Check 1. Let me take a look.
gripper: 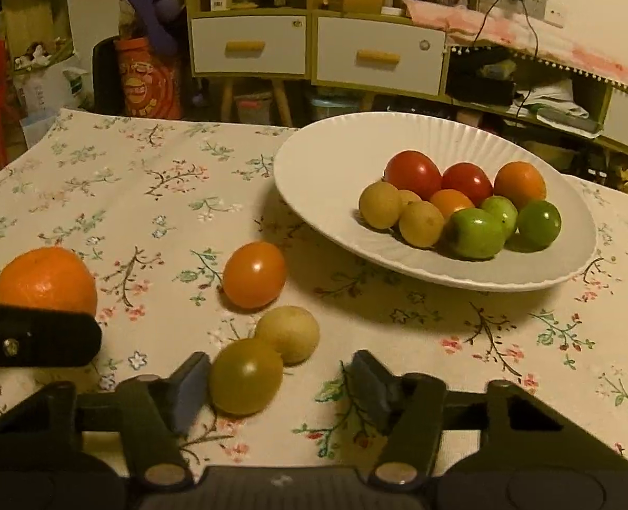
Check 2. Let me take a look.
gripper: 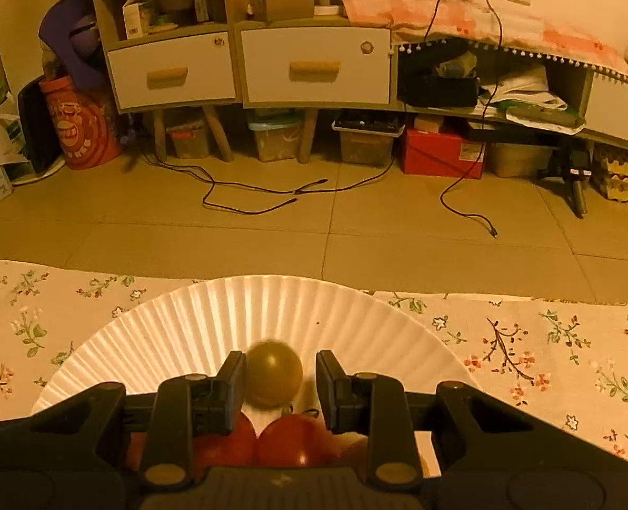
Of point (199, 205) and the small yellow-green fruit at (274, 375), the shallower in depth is the small yellow-green fruit at (274, 375).
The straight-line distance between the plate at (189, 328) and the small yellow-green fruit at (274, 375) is 62 mm.
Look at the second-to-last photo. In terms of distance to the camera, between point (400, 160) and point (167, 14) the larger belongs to point (167, 14).
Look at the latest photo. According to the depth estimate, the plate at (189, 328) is 190 mm from the camera.
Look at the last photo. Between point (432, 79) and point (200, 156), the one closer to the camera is point (432, 79).
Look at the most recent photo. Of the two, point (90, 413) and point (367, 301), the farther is point (367, 301).
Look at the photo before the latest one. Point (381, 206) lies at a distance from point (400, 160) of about 55 mm.
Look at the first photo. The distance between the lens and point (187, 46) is 1148 mm.
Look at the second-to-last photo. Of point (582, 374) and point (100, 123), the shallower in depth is point (582, 374).
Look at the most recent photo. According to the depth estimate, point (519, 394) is 183 mm from the camera.
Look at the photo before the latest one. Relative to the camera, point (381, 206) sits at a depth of 207 mm.
